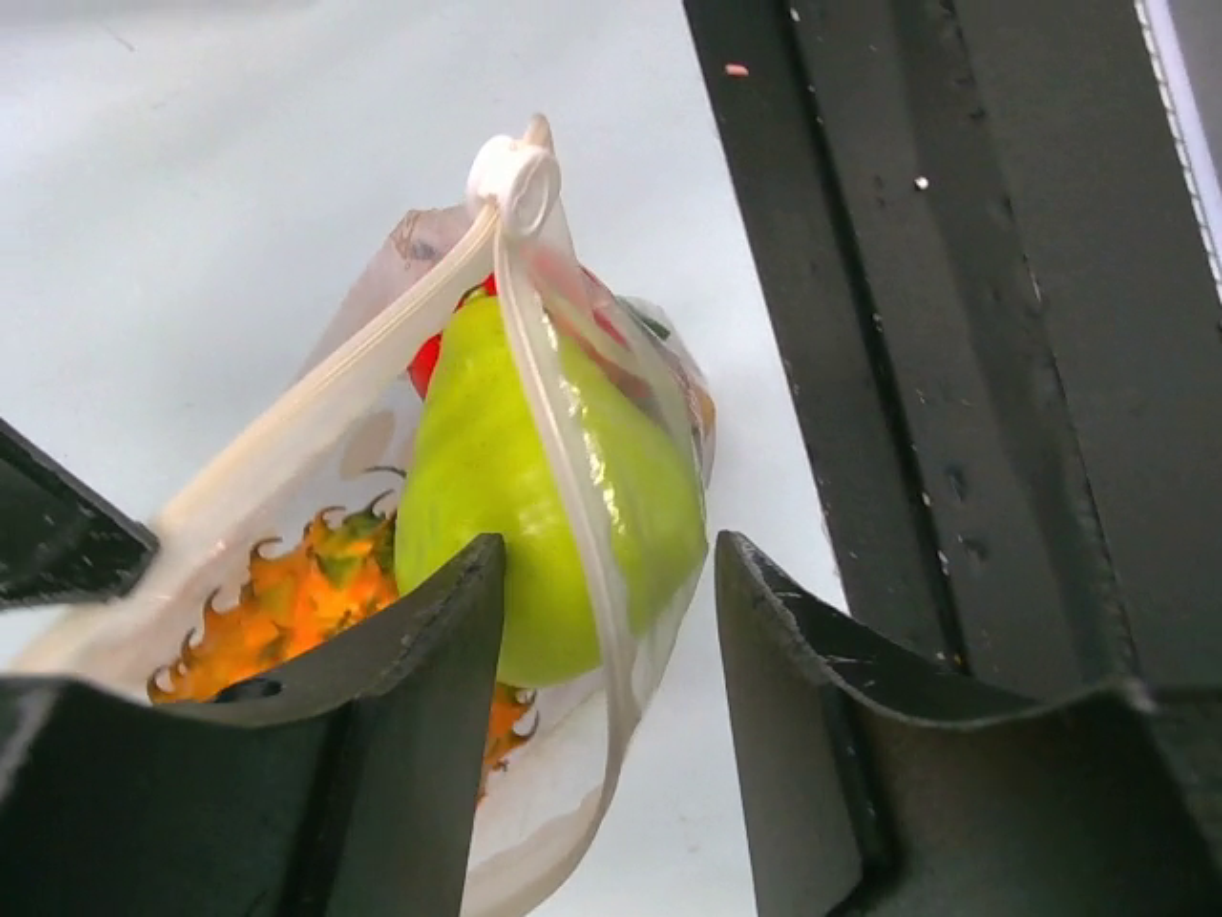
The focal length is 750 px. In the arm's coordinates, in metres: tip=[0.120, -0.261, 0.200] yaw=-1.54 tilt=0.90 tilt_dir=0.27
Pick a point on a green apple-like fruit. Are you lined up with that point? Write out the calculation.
Green apple-like fruit: pixel (506, 488)
Where the gripper would land, going straight down: (610, 552)
Error right in the picture ~ -0.022 m
Error up in the picture ~ 0.013 m
Picture right, in the arm's axes = (cos(yaw), sin(yaw)) = (cos(-1.54), sin(-1.54)) = (0.031, -1.000)
Picture up, in the arm's axes = (-sin(yaw), cos(yaw)) = (1.000, 0.031)
Move = error right * picture right + error up * picture up = -0.022 * (0.031, -1.000) + 0.013 * (1.000, 0.031) = (0.012, 0.022) m
Goal = tip + move = (0.120, -0.261) + (0.012, 0.022) = (0.132, -0.239) m
Distance to move = sqrt(0.012**2 + 0.022**2) = 0.025 m
Lined up (within 0.02 m)? 0.025 >= 0.02, so no
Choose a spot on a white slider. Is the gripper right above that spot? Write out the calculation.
White slider: pixel (512, 176)
Where the gripper would land, going straight down: (610, 552)
Error right in the picture ~ -0.018 m
Error up in the picture ~ 0.075 m
Picture right, in the arm's axes = (cos(yaw), sin(yaw)) = (cos(-1.54), sin(-1.54)) = (0.031, -1.000)
Picture up, in the arm's axes = (-sin(yaw), cos(yaw)) = (1.000, 0.031)
Move = error right * picture right + error up * picture up = -0.018 * (0.031, -1.000) + 0.075 * (1.000, 0.031) = (0.074, 0.020) m
Goal = tip + move = (0.120, -0.261) + (0.074, 0.020) = (0.194, -0.241) m
Distance to move = sqrt(0.074**2 + 0.020**2) = 0.077 m
Lined up (within 0.02 m)? 0.077 >= 0.02, so no
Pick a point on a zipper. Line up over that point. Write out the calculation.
Zipper: pixel (568, 461)
Where the gripper would land, going straight down: (610, 552)
Error right in the picture ~ -0.007 m
Error up in the picture ~ 0.018 m
Picture right, in the arm's axes = (cos(yaw), sin(yaw)) = (cos(-1.54), sin(-1.54)) = (0.031, -1.000)
Picture up, in the arm's axes = (-sin(yaw), cos(yaw)) = (1.000, 0.031)
Move = error right * picture right + error up * picture up = -0.007 * (0.031, -1.000) + 0.018 * (1.000, 0.031) = (0.018, 0.008) m
Goal = tip + move = (0.120, -0.261) + (0.018, 0.008) = (0.138, -0.253) m
Distance to move = sqrt(0.018**2 + 0.008**2) = 0.01970 m
Lined up to begin with (within 0.02 m)? 0.01970 < 0.02, so yes
